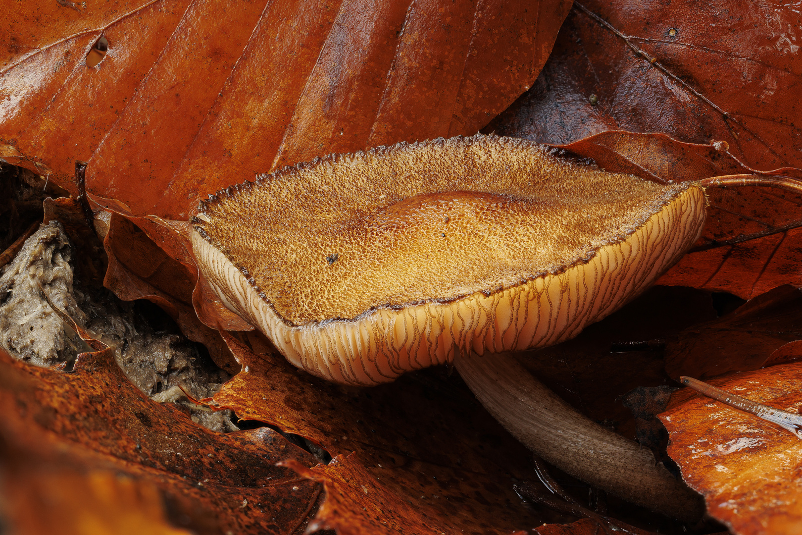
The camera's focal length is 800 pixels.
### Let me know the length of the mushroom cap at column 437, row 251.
4 cm

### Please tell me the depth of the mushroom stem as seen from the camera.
8 cm

